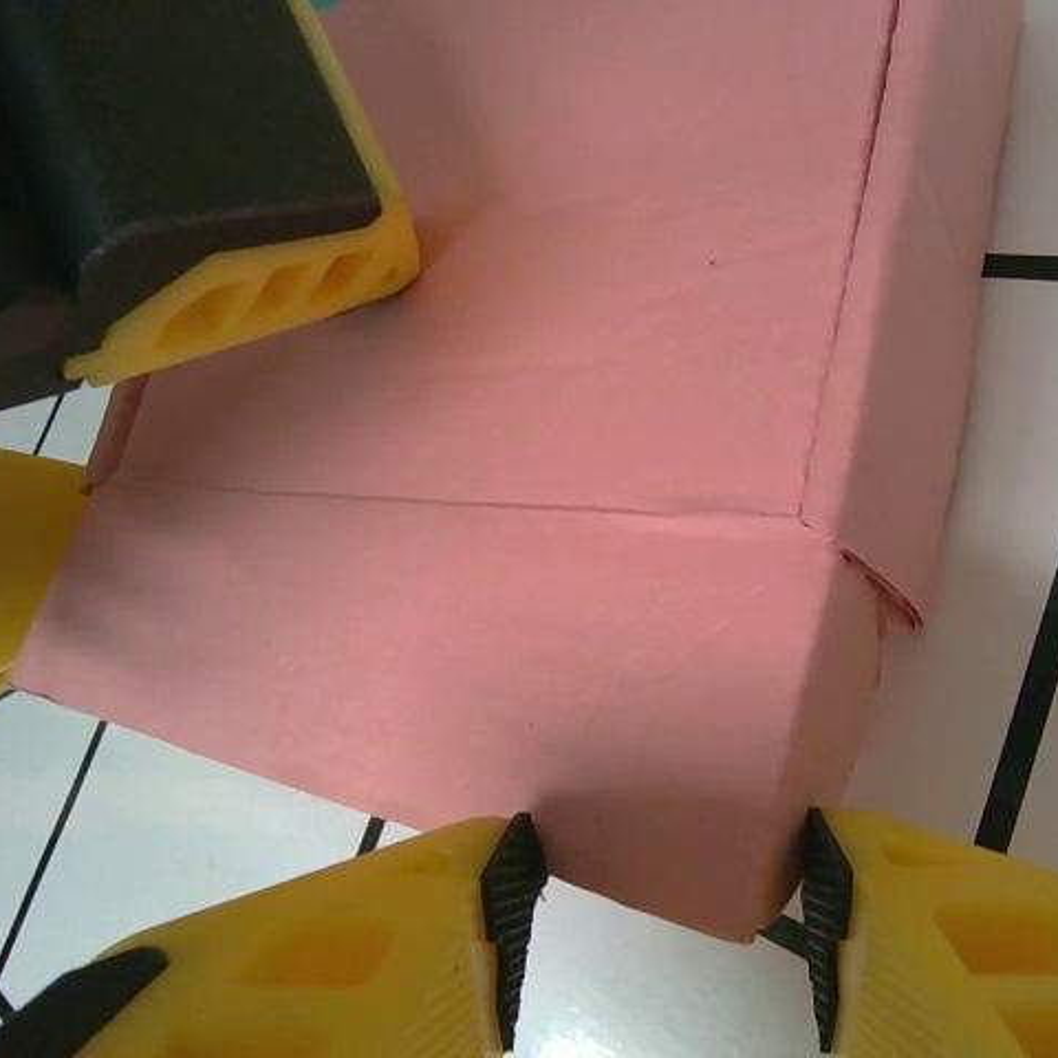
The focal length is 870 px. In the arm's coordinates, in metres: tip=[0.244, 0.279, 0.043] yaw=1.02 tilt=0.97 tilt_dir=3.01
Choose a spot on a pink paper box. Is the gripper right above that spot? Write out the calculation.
Pink paper box: at (554, 530)
Going straight down, the gripper lands at: (664, 859)
Error right in the image: about -0.009 m
Error up in the image: about 0.038 m
Image right, in the arm's axes = (cos(yaw), sin(yaw)) = (cos(1.02), sin(1.02)) = (0.523, 0.852)
Image up, in the arm's axes = (-sin(yaw), cos(yaw)) = (-0.852, 0.523)
Move = error right * image right + error up * image up = -0.009 * (0.523, 0.852) + 0.038 * (-0.852, 0.523) = (-0.037, 0.012) m
New position = tip + move = (0.244, 0.279) + (-0.037, 0.012) = (0.207, 0.291) m
Length of the move = sqrt((-0.037)^2 + 0.012^2) = 0.039 m
Lined up (within 0.02 m)? 0.039 >= 0.02, so no
